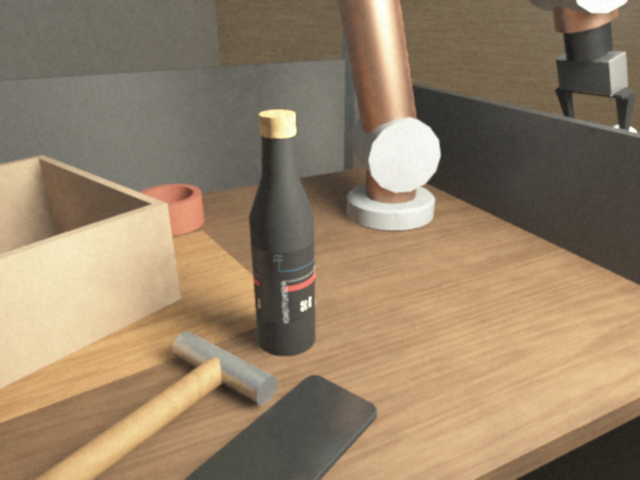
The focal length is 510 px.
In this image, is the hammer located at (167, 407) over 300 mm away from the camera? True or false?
True.
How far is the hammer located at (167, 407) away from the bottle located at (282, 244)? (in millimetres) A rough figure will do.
163
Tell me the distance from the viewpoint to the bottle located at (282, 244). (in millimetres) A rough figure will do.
445
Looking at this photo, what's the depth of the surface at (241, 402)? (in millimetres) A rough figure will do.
442
